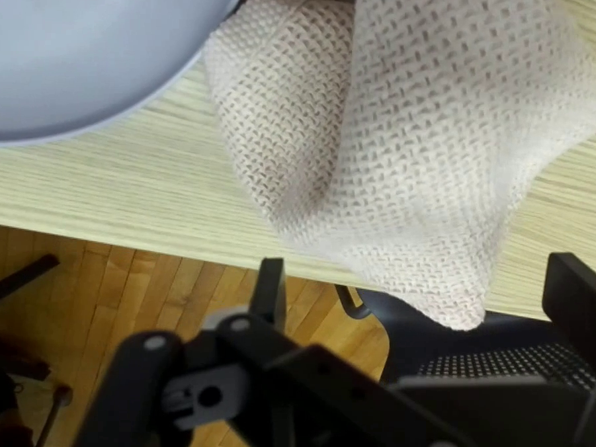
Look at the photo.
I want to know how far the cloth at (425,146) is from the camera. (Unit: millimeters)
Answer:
It's about 153 mm away.
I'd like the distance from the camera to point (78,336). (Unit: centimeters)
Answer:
Maybe 148.5 cm.
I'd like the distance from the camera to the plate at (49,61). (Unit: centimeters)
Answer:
Around 20.9 cm.
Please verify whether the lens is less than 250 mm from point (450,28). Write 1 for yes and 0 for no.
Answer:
1
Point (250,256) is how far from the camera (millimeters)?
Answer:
It's about 300 mm away.
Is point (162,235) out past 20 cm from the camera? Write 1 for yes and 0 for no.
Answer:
1
